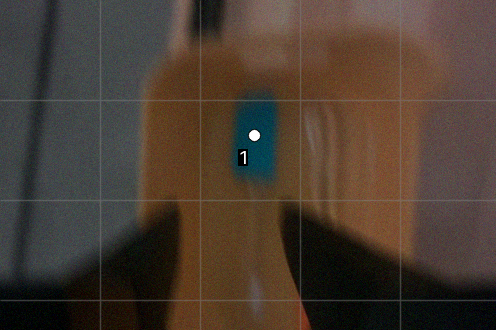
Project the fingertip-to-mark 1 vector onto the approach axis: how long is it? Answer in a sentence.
The forward offset of mark 1 from the gripper's fingertips along the gripper's axis is 11.9 cm.
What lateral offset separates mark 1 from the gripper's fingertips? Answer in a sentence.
I need to move sideways to line up with mark 1, and the move is 2.6 cm to the right.
